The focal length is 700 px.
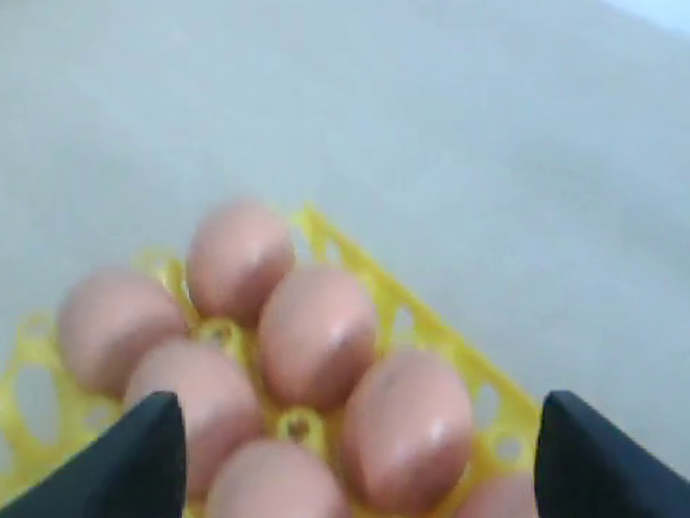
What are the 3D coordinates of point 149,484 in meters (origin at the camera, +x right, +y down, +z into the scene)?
(-0.025, 0.029, 0.092)

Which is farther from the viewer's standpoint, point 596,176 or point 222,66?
point 222,66

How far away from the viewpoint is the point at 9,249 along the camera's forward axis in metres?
0.367

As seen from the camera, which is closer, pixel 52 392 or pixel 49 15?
pixel 52 392

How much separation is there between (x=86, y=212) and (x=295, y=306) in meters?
0.193

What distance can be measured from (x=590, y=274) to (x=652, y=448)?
0.094m

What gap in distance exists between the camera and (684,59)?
1.563 ft

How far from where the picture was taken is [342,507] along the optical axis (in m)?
0.207

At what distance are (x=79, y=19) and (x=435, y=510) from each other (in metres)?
0.450

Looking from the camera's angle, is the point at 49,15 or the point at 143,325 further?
the point at 49,15

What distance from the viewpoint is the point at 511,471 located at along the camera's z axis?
0.230 m

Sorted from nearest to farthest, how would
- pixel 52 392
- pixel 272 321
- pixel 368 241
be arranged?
1. pixel 272 321
2. pixel 52 392
3. pixel 368 241

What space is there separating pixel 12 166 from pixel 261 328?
241mm

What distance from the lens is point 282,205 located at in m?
0.385

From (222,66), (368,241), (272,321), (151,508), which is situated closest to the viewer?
(151,508)

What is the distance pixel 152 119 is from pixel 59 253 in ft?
0.378

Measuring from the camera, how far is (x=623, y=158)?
408 mm

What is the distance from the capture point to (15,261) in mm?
361

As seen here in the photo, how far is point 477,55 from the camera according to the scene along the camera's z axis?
48.5cm

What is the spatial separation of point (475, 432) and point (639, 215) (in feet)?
0.637

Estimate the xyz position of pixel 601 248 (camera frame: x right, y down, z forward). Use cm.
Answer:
(13.2, -0.6, 35.8)

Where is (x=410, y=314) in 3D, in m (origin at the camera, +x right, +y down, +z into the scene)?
(0.028, 0.024, 0.301)

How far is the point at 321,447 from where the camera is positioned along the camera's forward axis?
0.762 ft
